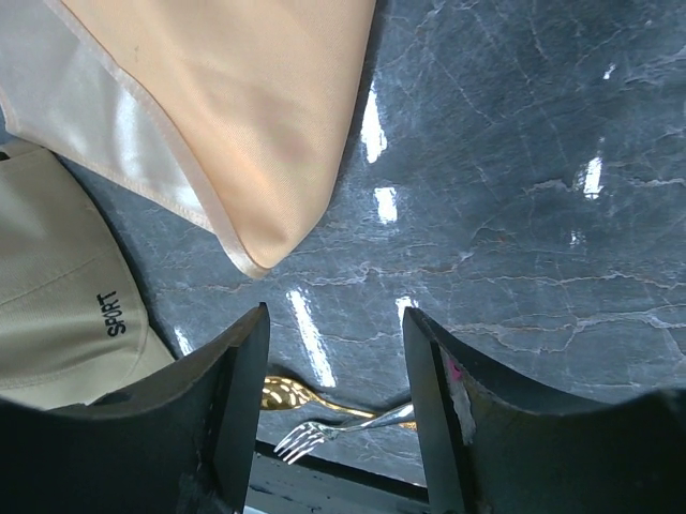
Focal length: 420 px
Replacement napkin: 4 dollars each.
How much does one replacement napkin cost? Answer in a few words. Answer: 4 dollars each
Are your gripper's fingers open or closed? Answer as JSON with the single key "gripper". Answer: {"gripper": "open"}
How far from the camera would you say the silvery fork located at [312, 437] is? Round it. Answer: 30 centimetres
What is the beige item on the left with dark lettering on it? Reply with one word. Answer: Cap
What's the depth to the spot at [303, 42]? Round it. Answer: 14 centimetres
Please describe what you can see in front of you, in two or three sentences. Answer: A peach-coloured piece of fabric with a shiny pale underside lies on a dark grey, marble-patterned surface, next to a beige cap with lettering on it. Near my gripper's fingers, a gold spoon and a silver fork lie close together.
What is the depth value of the gold spoon located at [284, 395]? Round it. Answer: 27 centimetres
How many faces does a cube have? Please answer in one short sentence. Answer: A cube has six faces.
